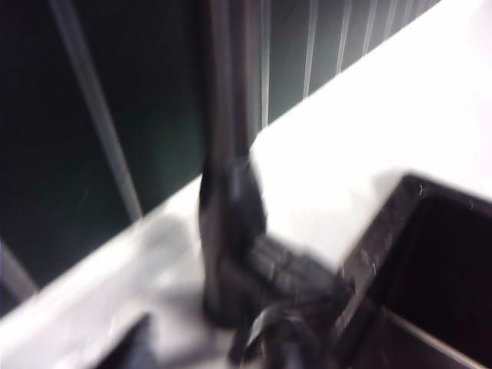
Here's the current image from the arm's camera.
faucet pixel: 231,154
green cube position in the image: no green cube visible
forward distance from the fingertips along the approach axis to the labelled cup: labelled cup not found
